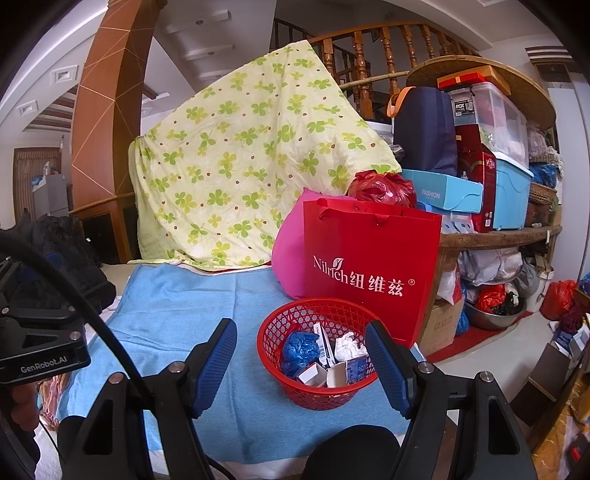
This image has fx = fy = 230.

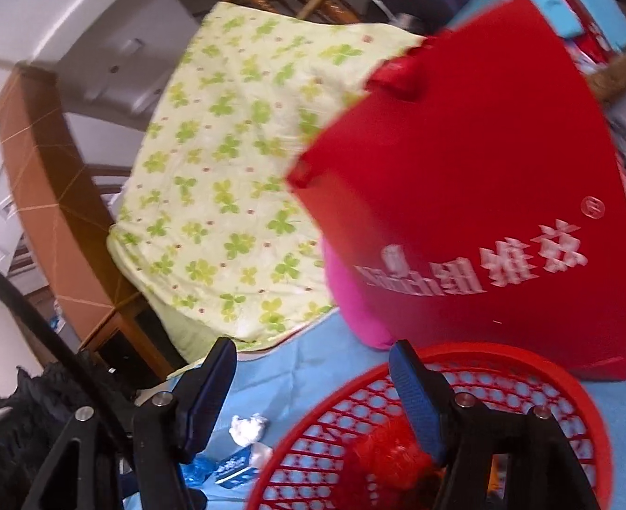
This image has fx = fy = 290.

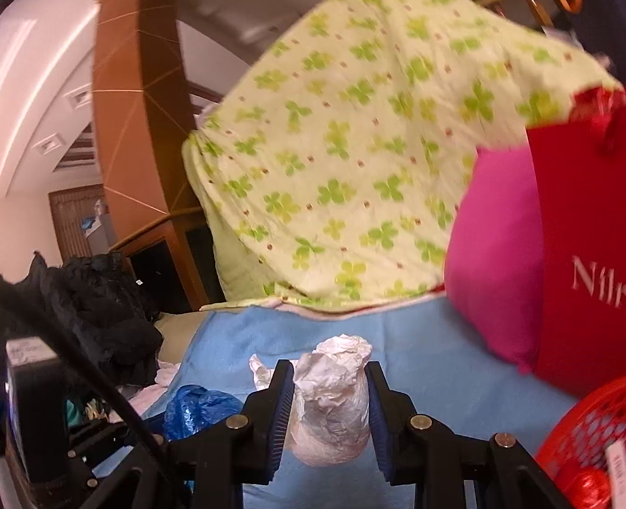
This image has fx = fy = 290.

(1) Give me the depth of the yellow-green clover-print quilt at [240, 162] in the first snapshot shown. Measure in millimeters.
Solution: roughly 1151 mm
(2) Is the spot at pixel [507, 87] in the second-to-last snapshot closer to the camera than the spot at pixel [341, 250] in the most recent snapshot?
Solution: yes
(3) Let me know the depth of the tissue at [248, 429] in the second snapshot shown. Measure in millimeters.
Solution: roughly 439 mm
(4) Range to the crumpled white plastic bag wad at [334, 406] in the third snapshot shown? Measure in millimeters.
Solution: roughly 94 mm
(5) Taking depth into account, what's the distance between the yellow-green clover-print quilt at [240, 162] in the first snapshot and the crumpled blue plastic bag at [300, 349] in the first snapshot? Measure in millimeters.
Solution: roughly 1095 mm
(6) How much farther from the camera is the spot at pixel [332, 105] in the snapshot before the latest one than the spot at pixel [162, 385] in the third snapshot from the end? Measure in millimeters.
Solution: 522 mm
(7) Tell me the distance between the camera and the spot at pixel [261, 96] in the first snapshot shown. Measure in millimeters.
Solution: roughly 1060 mm
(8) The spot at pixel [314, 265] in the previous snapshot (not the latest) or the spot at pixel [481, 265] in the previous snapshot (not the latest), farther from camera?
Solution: the spot at pixel [314, 265] in the previous snapshot (not the latest)
